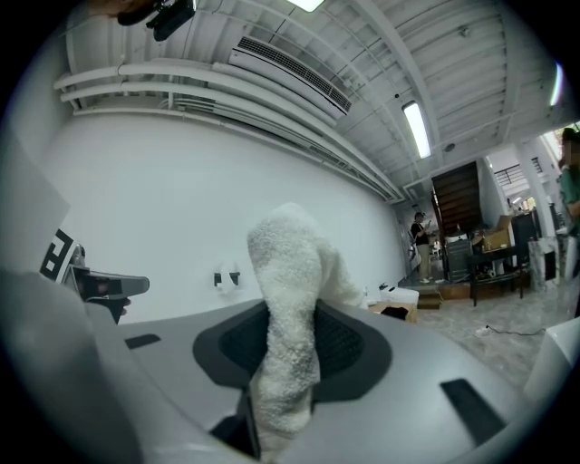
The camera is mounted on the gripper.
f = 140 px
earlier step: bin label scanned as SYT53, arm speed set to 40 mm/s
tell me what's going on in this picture a fisheye wrist camera view of a gripper with a fluffy white cloth in front of it, in a white-walled workshop with stairs, furniture and people in the background.
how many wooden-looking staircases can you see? just one
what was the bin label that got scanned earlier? SYT53
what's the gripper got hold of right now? it's holding a fluffy white cloth.
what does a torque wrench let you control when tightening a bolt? how much torque you apply
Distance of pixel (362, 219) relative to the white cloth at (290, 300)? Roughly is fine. 8 ft
